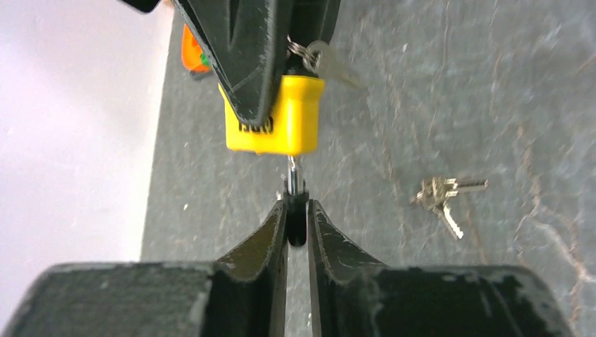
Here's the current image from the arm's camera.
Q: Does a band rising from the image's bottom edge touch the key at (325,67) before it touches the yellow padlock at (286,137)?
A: No
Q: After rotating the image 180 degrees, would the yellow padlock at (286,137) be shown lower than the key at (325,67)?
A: No
